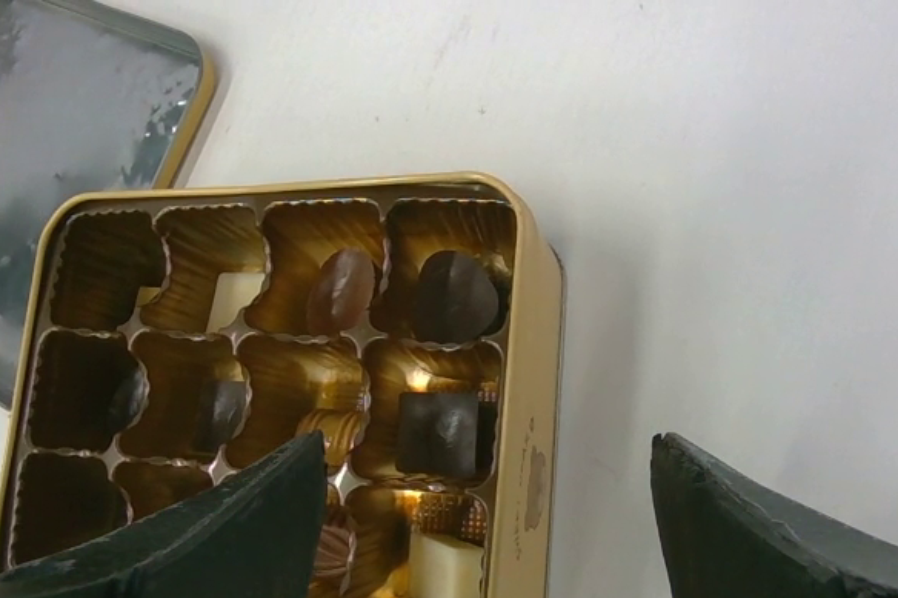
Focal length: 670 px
From the jaws, how far left or right is the lid at (46, 106)?
A. right 21.6 cm
B. left 21.6 cm
B
Distance of the gold tin at (123, 445) from the gripper fingertips?
A. 19.3 cm
B. 27.2 cm
C. 9.7 cm
D. 13.7 cm
D
The lid at (46, 106): still ahead of the fingertips after they advance 35 cm in the direction they face?
A. No
B. Yes
A
